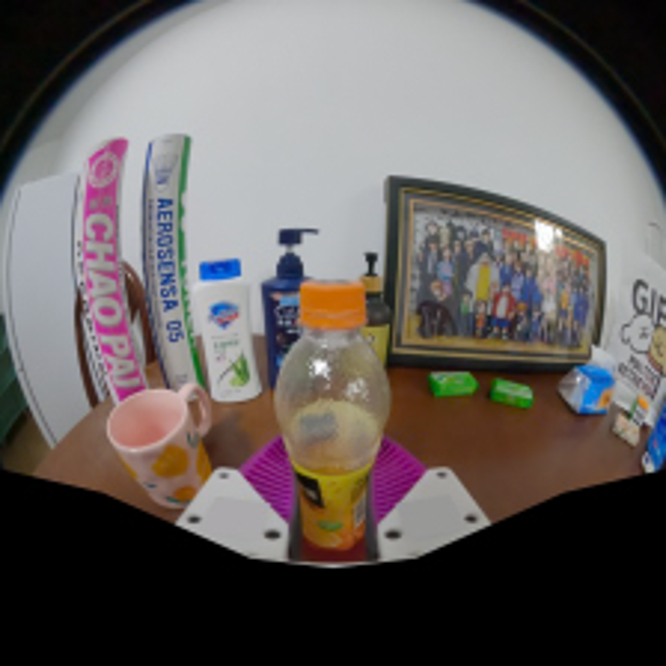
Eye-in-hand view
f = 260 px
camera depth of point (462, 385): 389 millimetres
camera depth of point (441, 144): 399 millimetres
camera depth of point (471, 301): 442 millimetres
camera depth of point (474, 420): 329 millimetres
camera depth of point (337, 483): 100 millimetres
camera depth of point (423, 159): 421 millimetres
